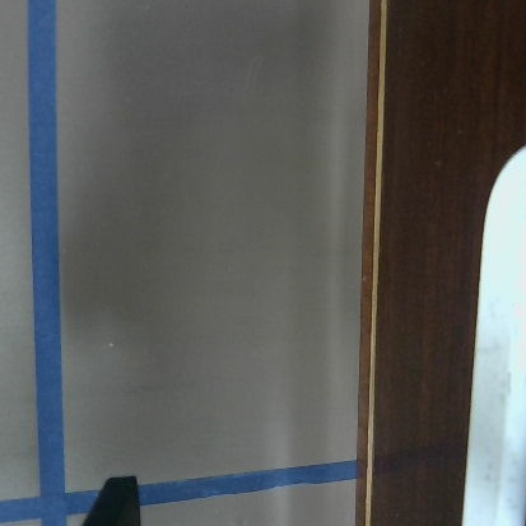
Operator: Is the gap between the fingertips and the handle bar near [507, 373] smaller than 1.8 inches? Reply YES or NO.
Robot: NO.
